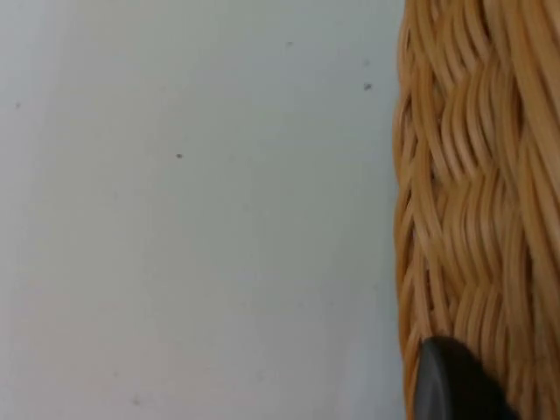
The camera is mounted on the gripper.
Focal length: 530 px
| depth at the spot at pixel 152,226 | 18.3 cm |
| the spot at pixel 446,336 depth (from camera) | 11.5 cm |
| line length the spot at pixel 78,178 to the spot at pixel 92,360 | 5.8 cm |
| measured distance the spot at pixel 152,206 to the spot at pixel 90,121 | 3.4 cm |
| the spot at pixel 78,178 camera distance | 17.1 cm |
| distance camera to the spot at pixel 92,360 | 17.2 cm |
| the spot at pixel 152,206 depth value | 18.4 cm |
| distance from camera to the spot at pixel 96,315 | 17.3 cm |
